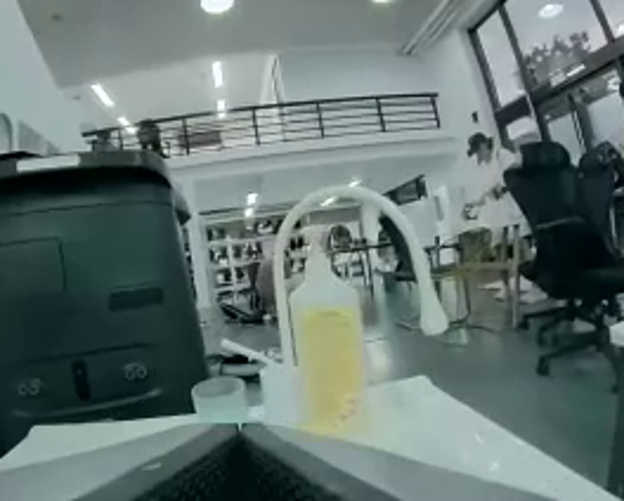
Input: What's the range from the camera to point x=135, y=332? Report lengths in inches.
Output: 26.9 in
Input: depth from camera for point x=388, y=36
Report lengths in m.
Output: 6.047 m
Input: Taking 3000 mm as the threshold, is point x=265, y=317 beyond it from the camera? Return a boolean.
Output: true
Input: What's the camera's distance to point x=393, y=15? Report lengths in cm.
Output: 553.0 cm
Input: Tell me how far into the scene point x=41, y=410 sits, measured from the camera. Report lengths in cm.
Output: 57.3 cm
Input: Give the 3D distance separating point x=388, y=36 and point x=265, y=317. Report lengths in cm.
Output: 547.8 cm
